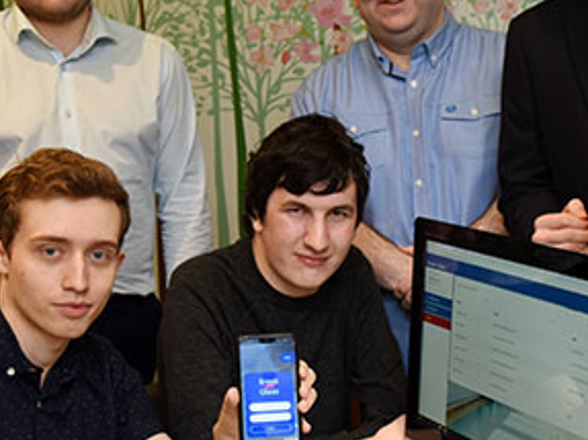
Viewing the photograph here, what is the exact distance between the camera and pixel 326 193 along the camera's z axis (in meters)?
2.06

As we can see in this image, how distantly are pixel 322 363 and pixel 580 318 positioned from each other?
30.9 inches

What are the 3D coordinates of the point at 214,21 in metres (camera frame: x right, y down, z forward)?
(-0.28, -0.71, 3.62)

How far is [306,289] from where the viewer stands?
6.93ft

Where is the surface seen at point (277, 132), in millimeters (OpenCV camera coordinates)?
(-34, -190, 2189)

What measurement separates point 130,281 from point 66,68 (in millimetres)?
607

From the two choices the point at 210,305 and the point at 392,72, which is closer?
the point at 210,305

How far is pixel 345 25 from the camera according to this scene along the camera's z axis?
3498mm

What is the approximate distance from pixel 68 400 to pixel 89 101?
1178 mm

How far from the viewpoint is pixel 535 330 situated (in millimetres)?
1511

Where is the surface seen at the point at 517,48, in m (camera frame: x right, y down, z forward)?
(0.53, -0.41, 2.38)

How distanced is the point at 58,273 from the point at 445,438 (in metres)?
0.71

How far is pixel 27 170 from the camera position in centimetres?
177

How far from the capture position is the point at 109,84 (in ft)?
9.22

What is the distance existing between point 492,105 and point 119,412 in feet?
4.21

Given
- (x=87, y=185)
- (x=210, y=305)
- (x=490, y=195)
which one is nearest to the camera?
(x=87, y=185)

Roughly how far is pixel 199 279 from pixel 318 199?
0.30 metres

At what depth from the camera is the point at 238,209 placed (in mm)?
3727

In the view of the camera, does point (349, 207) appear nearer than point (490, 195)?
Yes

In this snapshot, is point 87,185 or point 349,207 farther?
point 349,207

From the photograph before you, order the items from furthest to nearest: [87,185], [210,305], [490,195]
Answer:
[490,195] > [210,305] > [87,185]

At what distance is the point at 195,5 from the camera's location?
3624 millimetres

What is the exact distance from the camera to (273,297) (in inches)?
83.3
